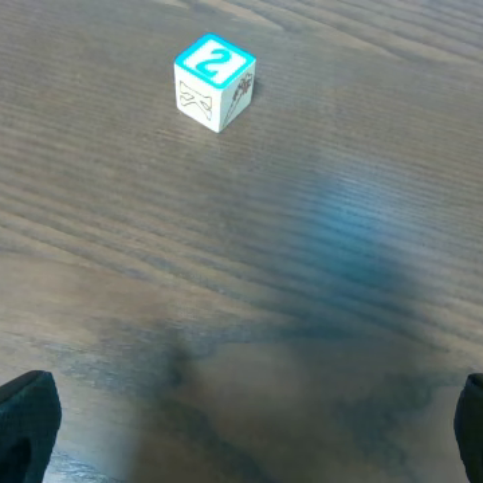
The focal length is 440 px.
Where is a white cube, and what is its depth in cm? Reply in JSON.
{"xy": [213, 67], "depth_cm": 20.6}
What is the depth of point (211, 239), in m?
0.200
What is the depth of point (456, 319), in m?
0.194
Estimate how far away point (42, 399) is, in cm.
9.0
